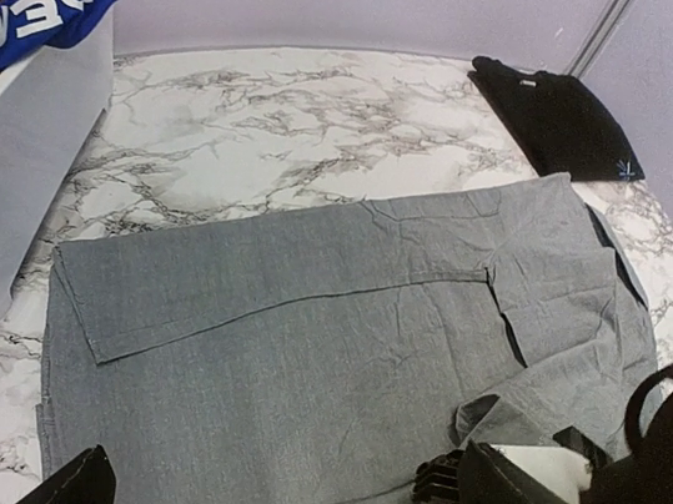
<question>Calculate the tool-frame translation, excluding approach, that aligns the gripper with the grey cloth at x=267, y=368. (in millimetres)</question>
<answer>left: 12 millimeters / down: 113 millimeters</answer>
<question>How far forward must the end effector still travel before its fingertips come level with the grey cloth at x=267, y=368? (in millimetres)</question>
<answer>179 millimeters</answer>
